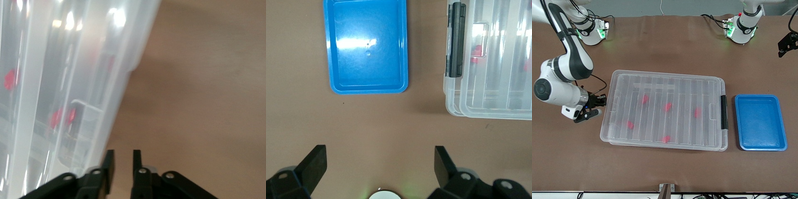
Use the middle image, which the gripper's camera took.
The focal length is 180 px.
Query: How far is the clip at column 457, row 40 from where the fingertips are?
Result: 0.370 m
